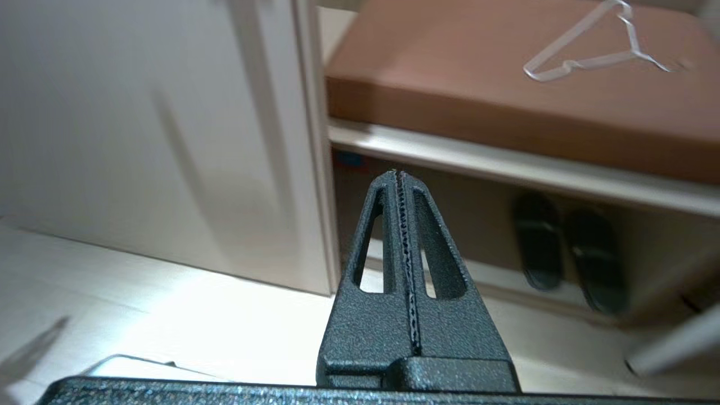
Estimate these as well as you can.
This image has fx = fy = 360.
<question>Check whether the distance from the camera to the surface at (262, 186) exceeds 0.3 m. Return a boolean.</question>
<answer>True</answer>
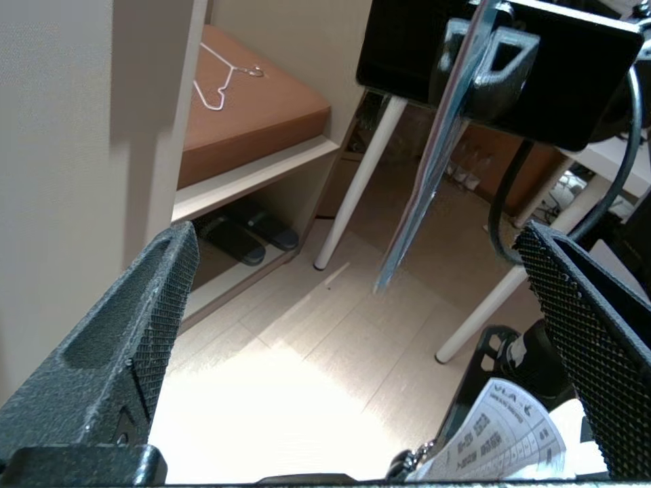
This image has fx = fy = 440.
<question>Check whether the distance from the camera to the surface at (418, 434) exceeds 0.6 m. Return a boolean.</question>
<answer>True</answer>
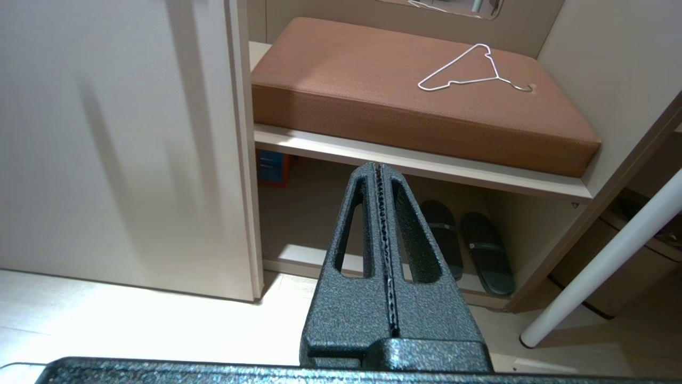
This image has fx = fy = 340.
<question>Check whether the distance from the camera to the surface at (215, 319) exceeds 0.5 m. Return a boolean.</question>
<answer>True</answer>
